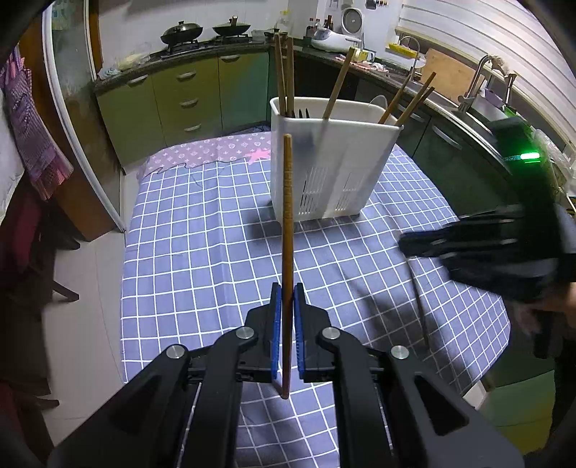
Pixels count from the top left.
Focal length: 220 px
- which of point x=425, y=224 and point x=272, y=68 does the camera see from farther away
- Point x=272, y=68.
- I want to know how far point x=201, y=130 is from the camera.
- 1.523 m.
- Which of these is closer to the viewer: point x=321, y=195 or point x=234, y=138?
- Point x=321, y=195.
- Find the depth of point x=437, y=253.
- 0.152 m.
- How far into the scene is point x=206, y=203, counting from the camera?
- 0.321 m.
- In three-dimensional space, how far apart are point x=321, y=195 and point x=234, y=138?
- 0.271 m.
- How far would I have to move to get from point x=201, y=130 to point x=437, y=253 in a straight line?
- 1.799 m.
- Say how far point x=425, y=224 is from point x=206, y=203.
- 0.370 m.
